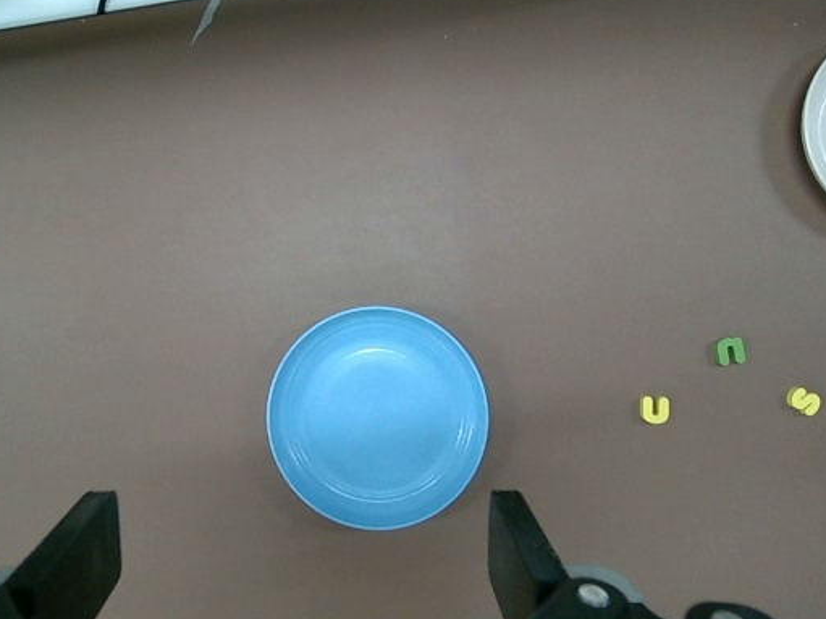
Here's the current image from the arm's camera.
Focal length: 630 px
Would the hand remain short of the blue plate at [379, 404] following a 60 cm forward move along its axis?
=> No.
In the left-right direction, how far is the blue plate at [379, 404] from the fingers? Tell me briefly.
=> Roughly 4.0 cm to the right.
